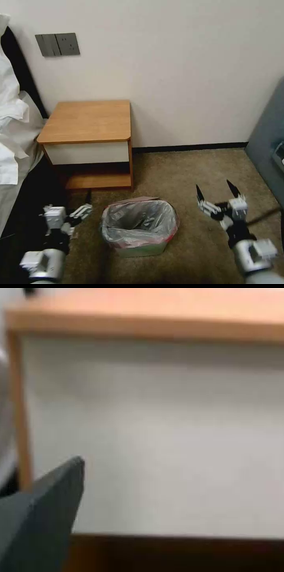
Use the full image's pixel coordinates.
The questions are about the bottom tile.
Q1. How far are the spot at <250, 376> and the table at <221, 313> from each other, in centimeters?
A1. That's roughly 4.8 cm.

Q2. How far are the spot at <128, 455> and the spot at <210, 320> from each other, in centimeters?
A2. That's roughly 11.9 cm.

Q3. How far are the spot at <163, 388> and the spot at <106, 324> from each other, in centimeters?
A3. That's roughly 6.1 cm.

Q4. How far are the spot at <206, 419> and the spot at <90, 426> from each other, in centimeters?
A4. That's roughly 10.3 cm.

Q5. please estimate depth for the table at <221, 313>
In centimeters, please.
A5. Close to 34.5 cm.

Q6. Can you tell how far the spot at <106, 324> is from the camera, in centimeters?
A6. About 33.4 cm from the camera.

